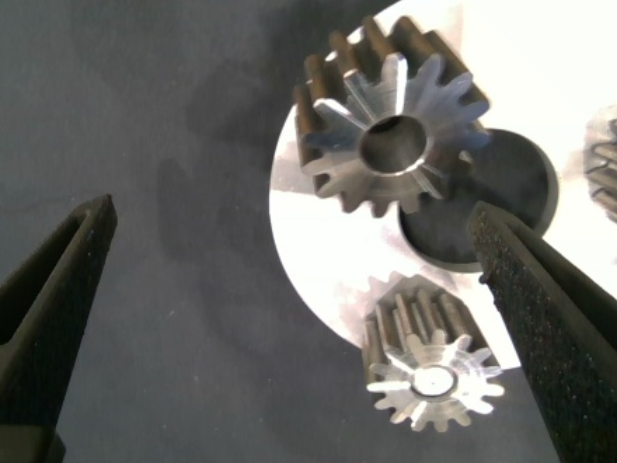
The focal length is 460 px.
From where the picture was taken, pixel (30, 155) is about 16.0cm away.
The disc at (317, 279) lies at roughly 17.1cm from the camera.
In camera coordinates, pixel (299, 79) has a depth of 14.9cm.
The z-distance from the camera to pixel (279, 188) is 15.7cm.
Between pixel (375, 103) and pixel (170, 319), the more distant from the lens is pixel (170, 319).
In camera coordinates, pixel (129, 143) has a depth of 15.8cm.
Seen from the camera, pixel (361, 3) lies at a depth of 14.0cm.
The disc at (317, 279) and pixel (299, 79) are 7.1cm apart.
